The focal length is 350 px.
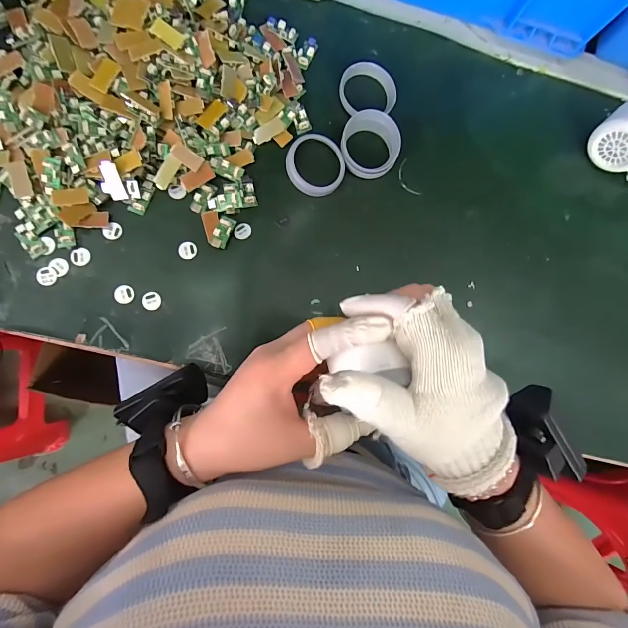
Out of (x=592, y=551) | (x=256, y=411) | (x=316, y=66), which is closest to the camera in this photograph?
(x=256, y=411)

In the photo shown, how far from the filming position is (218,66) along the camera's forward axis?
1.112 ft

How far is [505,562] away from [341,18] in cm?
52.4

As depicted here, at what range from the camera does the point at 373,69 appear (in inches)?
14.29

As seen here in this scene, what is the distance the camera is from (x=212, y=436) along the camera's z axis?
220mm

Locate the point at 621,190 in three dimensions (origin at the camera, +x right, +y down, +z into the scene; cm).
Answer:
(35.8, -14.4, 40.7)

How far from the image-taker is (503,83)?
1.312 feet

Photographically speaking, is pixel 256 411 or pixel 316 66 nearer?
pixel 256 411

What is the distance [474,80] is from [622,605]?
507 mm

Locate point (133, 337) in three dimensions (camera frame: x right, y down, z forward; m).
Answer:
(-0.163, 0.021, 0.316)

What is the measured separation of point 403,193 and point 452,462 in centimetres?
26.8

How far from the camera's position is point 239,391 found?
22.7 centimetres

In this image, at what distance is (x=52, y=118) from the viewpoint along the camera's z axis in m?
0.32

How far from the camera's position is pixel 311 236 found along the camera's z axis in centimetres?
34.4

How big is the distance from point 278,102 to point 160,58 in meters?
0.11

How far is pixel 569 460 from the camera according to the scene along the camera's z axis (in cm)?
25.0

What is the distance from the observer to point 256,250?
1.106ft

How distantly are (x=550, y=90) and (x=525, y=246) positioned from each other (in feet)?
0.64

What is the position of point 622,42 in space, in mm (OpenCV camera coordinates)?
(346, -304, 392)

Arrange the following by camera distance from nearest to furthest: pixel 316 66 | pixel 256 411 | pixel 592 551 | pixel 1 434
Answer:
pixel 256 411
pixel 592 551
pixel 316 66
pixel 1 434

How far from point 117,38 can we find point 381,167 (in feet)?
0.90

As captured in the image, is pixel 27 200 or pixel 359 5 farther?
pixel 359 5

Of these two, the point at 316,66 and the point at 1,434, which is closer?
the point at 316,66
